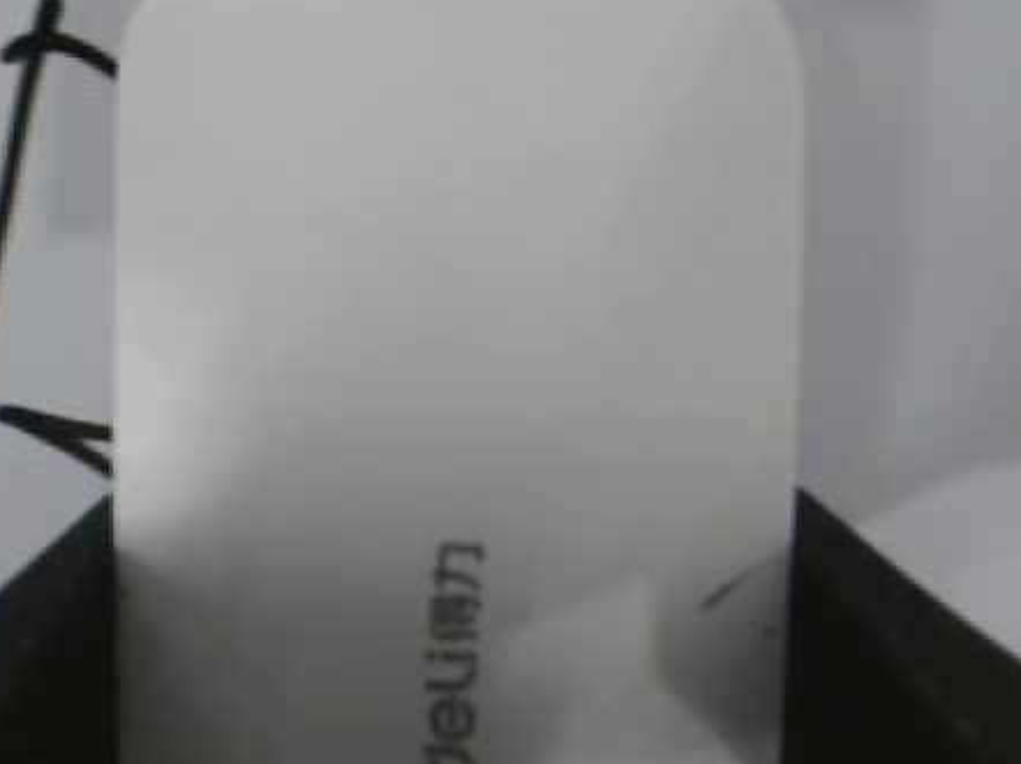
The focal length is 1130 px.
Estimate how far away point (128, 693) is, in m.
0.10
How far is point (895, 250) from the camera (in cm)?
13.5
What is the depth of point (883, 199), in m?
0.13
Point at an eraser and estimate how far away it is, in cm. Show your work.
Position in the image: (453, 363)
Endpoints: (115, 416), (796, 426)
Apparent size = √((796 − 115)² + (426 − 416)²) = 681 px
Real size ≈ 6.0 cm
Depth = focal length × real size ÷ apparent size = 1130 × 6.0 ÷ 681 = 10.0 cm
